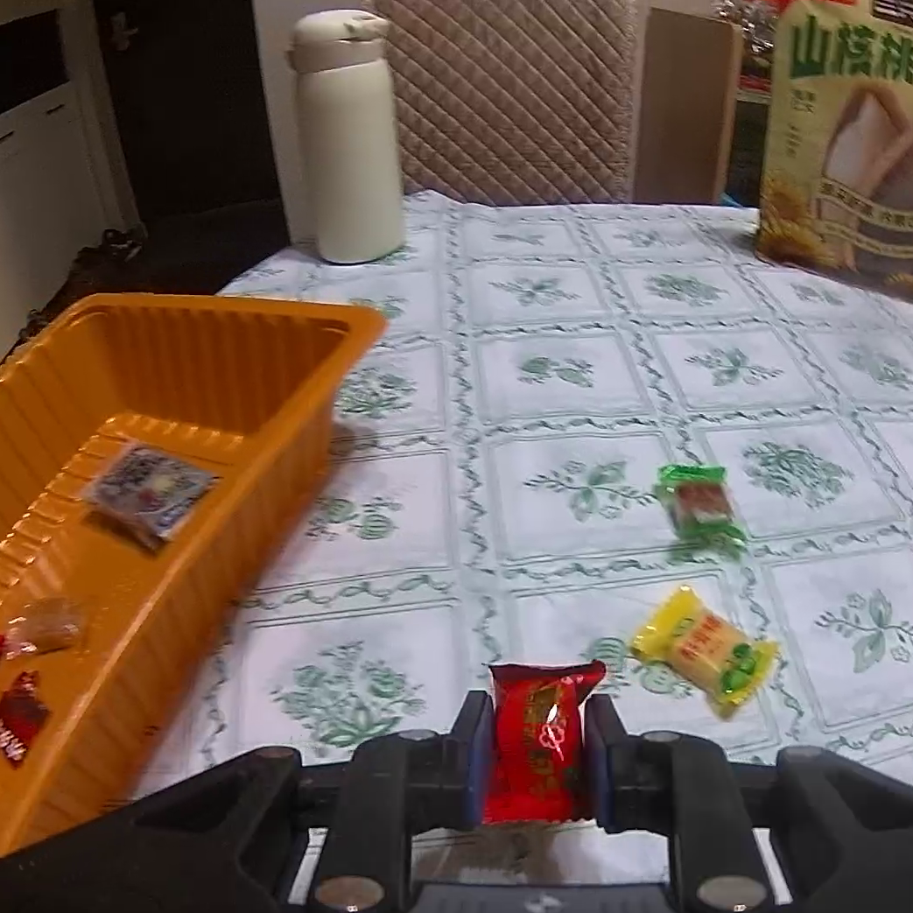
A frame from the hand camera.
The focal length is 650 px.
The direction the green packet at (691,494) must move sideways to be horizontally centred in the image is left.
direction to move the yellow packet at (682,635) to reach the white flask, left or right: left
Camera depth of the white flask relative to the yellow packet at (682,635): farther.
